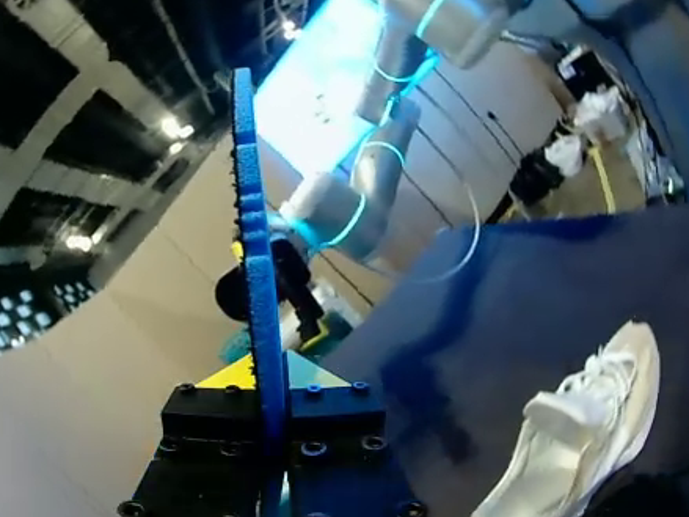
What distance is there between point (x=277, y=381) and point (x=364, y=280) (feet)? Round it. Just the number. Answer: 8
What distance is there between point (x=539, y=106) and point (x=160, y=33) (feet)? Round it. Just the number. Answer: 16
What distance is there between point (x=283, y=3) and point (x=473, y=288) (feet)? Round it. Just the number. Answer: 21
I want to know how far point (x=207, y=327) is from the camera. Report lengths in feet. Round it. Just the number. Answer: 8
